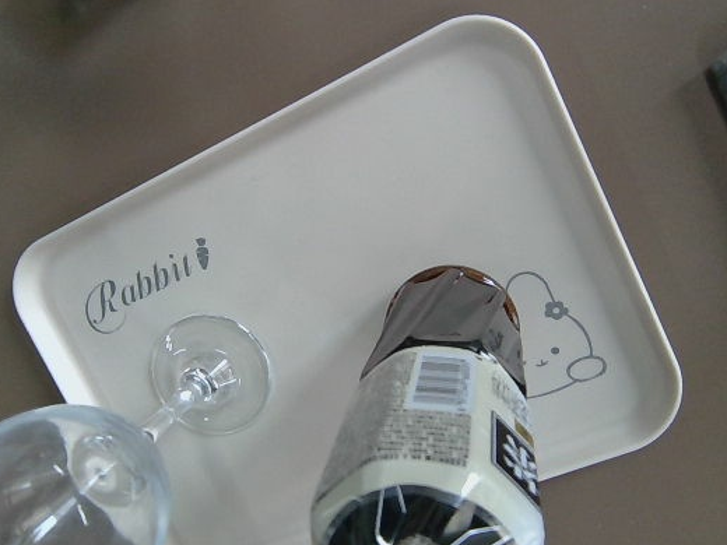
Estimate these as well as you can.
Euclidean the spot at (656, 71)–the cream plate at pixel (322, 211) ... 0.167 m
